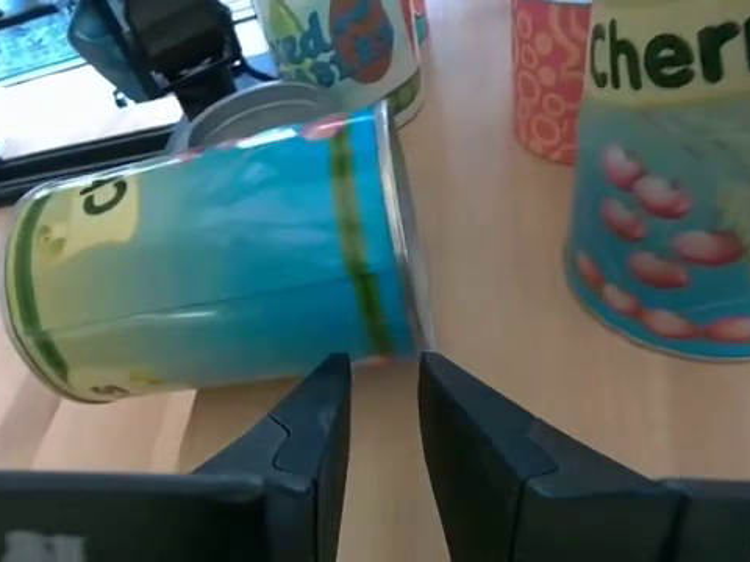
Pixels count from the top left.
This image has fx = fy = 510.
Input: If the gripper swept sideways toward the cherry-label can seen at 697,203, which of its sides, right or left, would the gripper reach first, as seen from the camera?
Output: left
Input: If a spotlight crossed the photo starting at the left edge, would it light the pink can seen at 557,78 after or before lighting the centre?
Output: after
